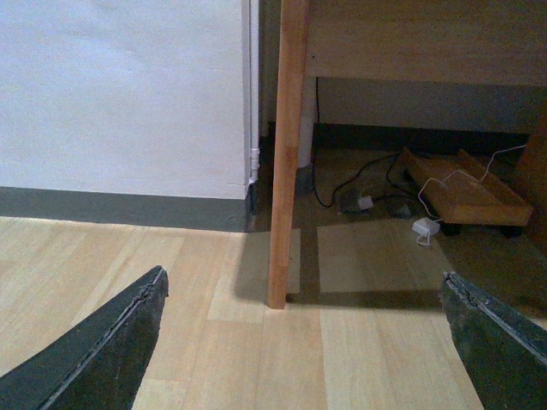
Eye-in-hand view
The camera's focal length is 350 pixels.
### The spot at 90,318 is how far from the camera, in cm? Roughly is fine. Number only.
8

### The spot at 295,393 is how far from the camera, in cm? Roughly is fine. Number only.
61

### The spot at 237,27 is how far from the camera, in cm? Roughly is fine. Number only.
75

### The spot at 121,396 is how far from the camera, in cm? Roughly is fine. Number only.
8

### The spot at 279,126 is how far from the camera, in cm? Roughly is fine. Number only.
58

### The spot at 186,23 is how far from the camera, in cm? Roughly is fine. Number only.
74

